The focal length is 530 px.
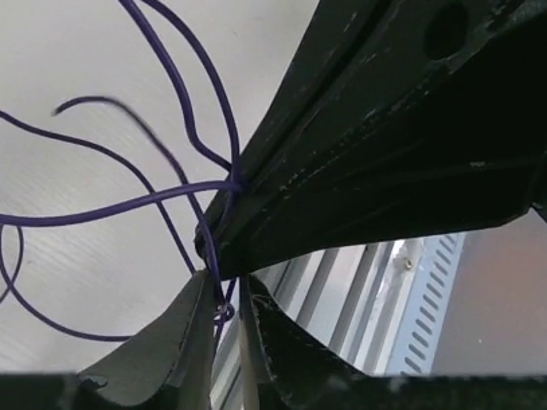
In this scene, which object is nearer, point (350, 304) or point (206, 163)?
point (206, 163)

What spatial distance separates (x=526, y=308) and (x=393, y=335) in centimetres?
17.9

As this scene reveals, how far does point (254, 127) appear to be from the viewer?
37.8 centimetres

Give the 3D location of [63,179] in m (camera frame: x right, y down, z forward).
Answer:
(-0.119, -0.014, 0.285)

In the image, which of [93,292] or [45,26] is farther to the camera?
[45,26]

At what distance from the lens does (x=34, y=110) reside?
0.288 m

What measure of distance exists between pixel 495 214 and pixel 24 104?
25.5cm

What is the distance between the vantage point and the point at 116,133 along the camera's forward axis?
312 mm

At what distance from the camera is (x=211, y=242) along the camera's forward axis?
13.7 cm

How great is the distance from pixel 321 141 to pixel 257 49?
30.7cm

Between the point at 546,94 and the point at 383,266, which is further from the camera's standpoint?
the point at 383,266

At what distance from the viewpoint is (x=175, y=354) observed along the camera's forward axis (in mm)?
88

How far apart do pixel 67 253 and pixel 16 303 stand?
0.037m

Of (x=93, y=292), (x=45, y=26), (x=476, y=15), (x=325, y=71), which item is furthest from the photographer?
(x=45, y=26)

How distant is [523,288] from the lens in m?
0.502

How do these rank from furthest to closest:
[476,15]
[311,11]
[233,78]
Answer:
[311,11] → [233,78] → [476,15]

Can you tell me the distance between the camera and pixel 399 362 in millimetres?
381

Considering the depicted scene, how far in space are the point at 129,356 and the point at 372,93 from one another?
2.76 inches

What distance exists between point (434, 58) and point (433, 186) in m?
0.031

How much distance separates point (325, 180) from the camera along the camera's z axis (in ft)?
0.397

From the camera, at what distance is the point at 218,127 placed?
0.359 meters

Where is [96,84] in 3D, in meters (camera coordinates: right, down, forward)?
(-0.111, -0.074, 0.315)

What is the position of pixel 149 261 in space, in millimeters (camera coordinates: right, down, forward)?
(-74, 33, 299)
